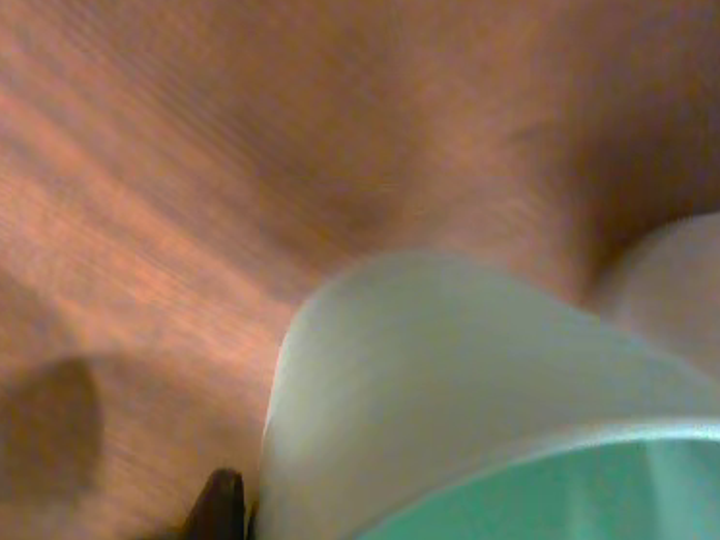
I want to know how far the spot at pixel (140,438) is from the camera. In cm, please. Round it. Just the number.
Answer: 17
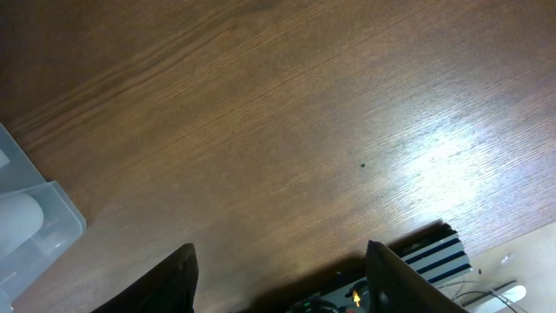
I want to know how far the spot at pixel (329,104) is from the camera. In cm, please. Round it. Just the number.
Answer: 31
